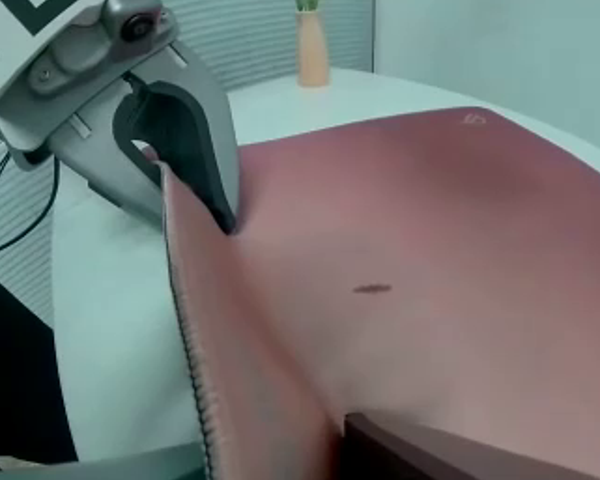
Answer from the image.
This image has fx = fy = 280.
Input: Range to the surface at (92,150)? I need it in m. Round it.
Output: 0.13 meters
Input: The surface at (107,342) further away than the surface at (486,357)?
Output: Yep
Input: Which is more close to camera, the surface at (376,38) or the surface at (313,103)?
Output: The surface at (313,103)
Input: How far does the camera sit from the surface at (518,219)? I need it in m. Round it.
Output: 0.18 meters
Input: Checking: how far is the surface at (473,47) from my camera right now? I need it in m. Round it.
Output: 0.79 meters
Input: What is the direct line distance between the surface at (473,47) and the surface at (376,38)? I need it in m. Round it.
Output: 0.40 meters
